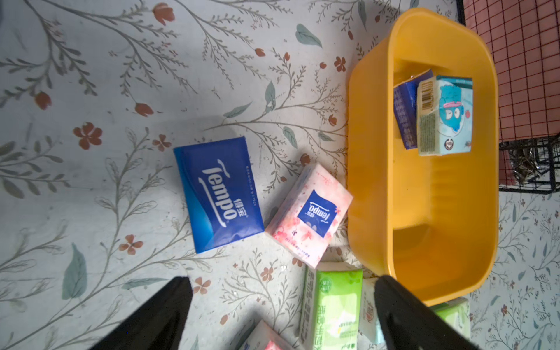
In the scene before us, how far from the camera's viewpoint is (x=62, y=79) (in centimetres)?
13.4

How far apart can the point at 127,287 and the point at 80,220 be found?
0.056m

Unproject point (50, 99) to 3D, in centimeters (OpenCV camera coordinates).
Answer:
(-15.4, -4.8, 13.2)

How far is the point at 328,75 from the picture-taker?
0.212 meters

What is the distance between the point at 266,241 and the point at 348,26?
23.7 centimetres

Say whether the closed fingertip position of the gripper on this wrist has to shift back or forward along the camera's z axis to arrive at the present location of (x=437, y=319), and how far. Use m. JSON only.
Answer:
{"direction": "back", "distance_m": 0.029}

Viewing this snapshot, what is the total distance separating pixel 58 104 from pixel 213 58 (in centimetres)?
11.2

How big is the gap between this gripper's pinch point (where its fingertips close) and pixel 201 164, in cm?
9.2

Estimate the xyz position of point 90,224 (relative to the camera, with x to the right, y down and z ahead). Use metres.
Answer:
(-0.134, 0.033, 0.139)

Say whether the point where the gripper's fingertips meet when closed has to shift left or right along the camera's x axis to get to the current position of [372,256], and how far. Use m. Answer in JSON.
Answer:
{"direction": "right", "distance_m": 0.081}

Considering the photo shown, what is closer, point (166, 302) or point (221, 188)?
point (166, 302)

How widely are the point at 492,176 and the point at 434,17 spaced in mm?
162

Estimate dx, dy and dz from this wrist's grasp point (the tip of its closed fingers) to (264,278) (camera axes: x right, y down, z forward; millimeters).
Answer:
(-15, 41, 90)

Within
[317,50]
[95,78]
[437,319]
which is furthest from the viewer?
[317,50]

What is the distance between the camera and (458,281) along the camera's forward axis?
0.192m

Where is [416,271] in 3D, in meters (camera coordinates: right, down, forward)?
(0.147, 0.096, 0.209)

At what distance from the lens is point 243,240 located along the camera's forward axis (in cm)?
17.8

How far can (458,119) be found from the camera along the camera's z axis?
0.198 metres

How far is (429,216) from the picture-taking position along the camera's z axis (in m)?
0.256

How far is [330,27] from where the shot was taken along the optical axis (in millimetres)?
213

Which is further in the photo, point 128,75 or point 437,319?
point 128,75

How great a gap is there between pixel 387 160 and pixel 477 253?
165 mm

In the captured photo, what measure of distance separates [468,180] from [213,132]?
0.280 metres

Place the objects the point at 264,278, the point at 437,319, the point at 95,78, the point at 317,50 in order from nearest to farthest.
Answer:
the point at 437,319, the point at 95,78, the point at 264,278, the point at 317,50

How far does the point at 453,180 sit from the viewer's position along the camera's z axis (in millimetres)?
235

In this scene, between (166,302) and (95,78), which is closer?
(166,302)

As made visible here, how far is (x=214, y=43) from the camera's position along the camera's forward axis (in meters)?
0.170
